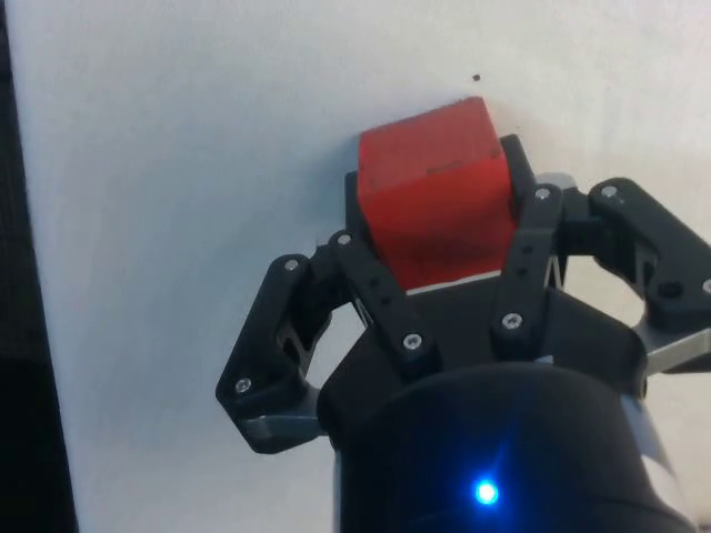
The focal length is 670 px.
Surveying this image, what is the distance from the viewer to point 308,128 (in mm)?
264

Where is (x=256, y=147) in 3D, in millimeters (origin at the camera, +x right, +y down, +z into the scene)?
(-40, -52, 269)

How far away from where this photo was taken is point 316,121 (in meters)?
0.262

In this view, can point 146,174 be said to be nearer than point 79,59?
No

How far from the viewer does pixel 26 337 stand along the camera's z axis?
52.85 inches

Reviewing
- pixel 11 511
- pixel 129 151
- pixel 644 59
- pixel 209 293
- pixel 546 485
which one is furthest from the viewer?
pixel 11 511

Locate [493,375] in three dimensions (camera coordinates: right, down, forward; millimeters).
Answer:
(24, 17, 119)

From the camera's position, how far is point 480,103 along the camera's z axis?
245 millimetres

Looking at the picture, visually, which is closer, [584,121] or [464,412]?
[464,412]

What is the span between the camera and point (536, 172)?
0.273 meters

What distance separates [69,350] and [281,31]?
19.2 centimetres

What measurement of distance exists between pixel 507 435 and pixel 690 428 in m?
0.296

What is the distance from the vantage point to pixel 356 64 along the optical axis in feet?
0.817

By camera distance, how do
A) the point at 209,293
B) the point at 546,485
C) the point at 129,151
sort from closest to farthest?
the point at 546,485 → the point at 129,151 → the point at 209,293

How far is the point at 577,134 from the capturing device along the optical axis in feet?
0.863

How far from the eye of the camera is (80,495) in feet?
1.315

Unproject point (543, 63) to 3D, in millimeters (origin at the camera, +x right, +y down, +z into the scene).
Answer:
(68, -78, 247)

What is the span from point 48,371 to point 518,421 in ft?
4.799

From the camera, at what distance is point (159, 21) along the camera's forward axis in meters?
0.242

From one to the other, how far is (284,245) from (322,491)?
17.1cm

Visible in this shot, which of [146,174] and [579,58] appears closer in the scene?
[579,58]

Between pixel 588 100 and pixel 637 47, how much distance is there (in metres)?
0.024

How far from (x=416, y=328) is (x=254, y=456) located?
0.852 ft
